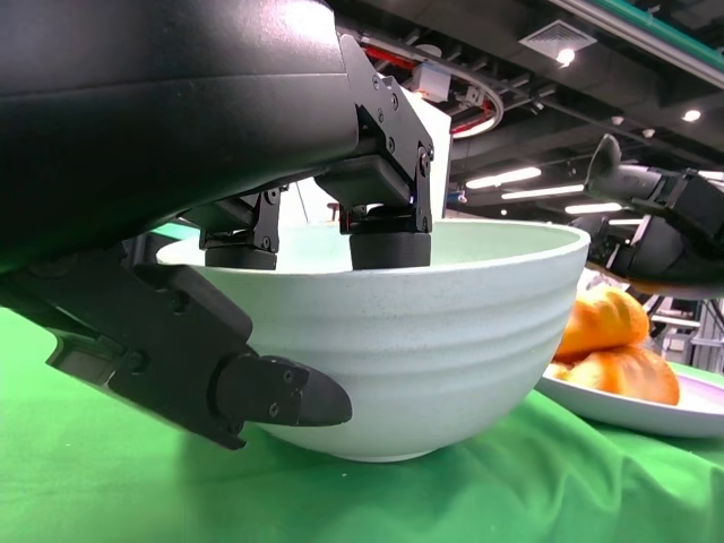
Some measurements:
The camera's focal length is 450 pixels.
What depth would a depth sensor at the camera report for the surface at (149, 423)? 209 millimetres
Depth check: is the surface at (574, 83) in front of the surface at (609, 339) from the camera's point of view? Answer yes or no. no
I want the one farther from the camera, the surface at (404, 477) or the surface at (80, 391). the surface at (80, 391)
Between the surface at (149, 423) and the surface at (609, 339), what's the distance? 311 millimetres
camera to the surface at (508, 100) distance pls 5374 millimetres
